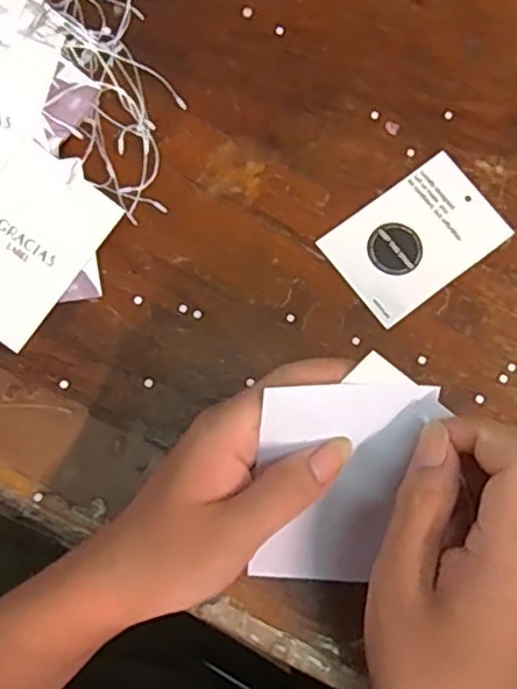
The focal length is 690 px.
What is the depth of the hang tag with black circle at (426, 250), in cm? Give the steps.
Edge pixels: (350, 288), (479, 190)
Physical span ~ 8.7 cm
Apparent span = sqrt((479 - 350)**2 + (288 - 190)**2) = 162 px
Distance = focal length * physical span / apparent span = 690 * 8.7 / 162 = 37.1 cm
